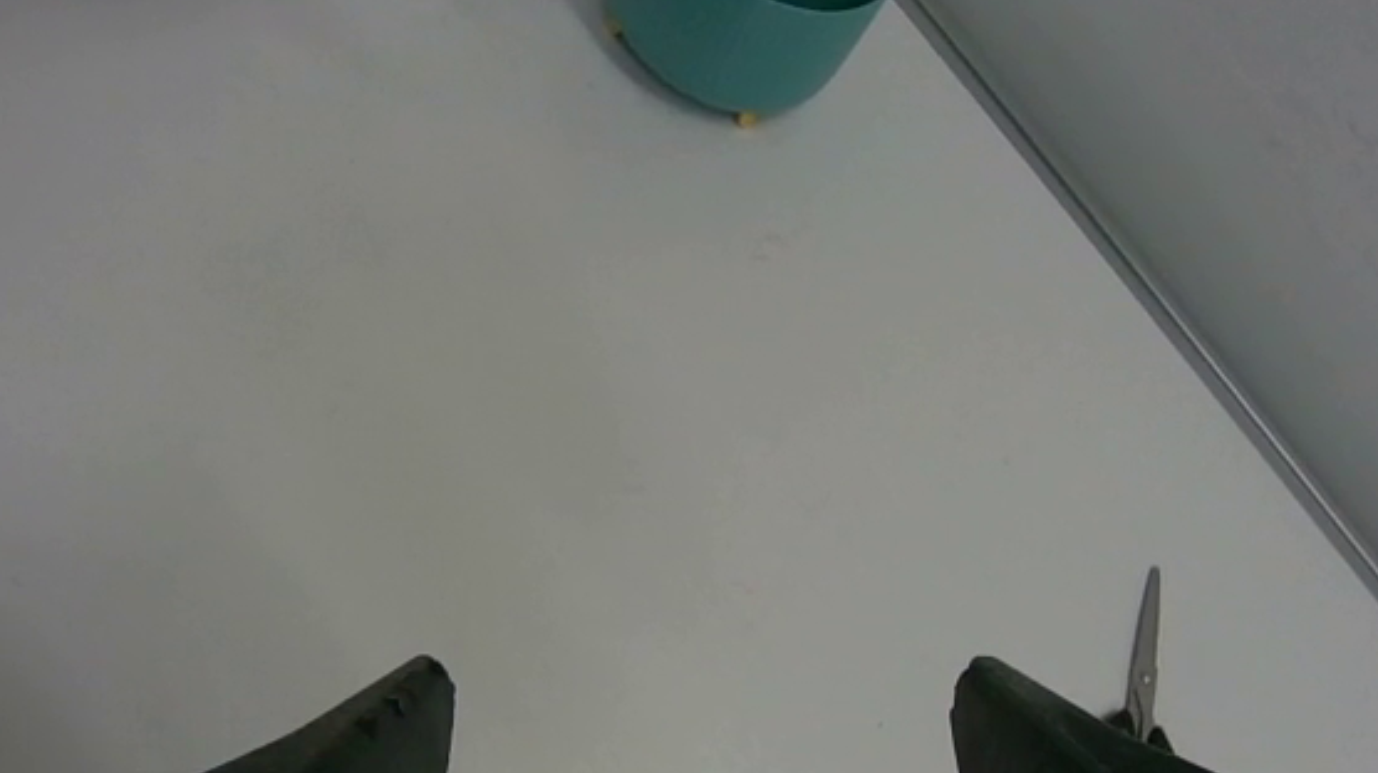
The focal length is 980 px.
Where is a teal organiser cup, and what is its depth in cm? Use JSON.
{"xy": [747, 50], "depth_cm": 49.4}
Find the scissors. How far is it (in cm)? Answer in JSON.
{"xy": [1138, 704], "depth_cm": 52.3}
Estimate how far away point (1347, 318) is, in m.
0.625
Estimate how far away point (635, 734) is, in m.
0.420
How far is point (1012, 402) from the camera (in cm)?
56.7
